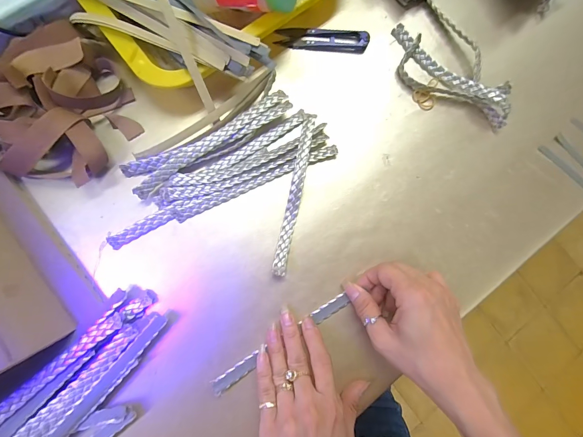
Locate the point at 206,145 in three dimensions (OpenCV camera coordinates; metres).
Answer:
(-0.081, -0.070, 0.298)

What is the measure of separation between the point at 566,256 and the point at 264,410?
1.316 meters

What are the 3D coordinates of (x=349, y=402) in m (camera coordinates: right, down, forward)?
(0.053, 0.168, 0.284)

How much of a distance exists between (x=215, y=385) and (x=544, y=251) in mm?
1248

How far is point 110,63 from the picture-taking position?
0.976 ft

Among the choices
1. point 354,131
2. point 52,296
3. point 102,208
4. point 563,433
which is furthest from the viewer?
point 563,433

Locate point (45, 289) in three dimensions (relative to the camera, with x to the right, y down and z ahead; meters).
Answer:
(-0.211, 0.061, 0.266)

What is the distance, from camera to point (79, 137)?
273 mm

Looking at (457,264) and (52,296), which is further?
(457,264)

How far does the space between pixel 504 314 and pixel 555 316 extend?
0.204 metres

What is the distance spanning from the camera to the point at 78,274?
28.1cm

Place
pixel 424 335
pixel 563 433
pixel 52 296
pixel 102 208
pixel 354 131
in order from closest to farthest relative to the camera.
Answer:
pixel 424 335
pixel 52 296
pixel 102 208
pixel 354 131
pixel 563 433

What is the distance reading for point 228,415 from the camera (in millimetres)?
290

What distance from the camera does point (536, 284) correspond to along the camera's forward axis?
3.514 ft

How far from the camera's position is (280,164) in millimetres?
314

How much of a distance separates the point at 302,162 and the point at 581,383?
1385 millimetres

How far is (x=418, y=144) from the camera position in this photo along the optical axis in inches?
13.15

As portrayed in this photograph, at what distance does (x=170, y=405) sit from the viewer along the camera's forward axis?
285mm

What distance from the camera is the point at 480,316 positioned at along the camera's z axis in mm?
1030

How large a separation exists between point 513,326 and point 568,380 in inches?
10.62

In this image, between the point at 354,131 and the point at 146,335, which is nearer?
the point at 146,335

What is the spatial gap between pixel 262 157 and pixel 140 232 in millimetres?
136

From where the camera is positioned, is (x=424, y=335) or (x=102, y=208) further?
(x=102, y=208)
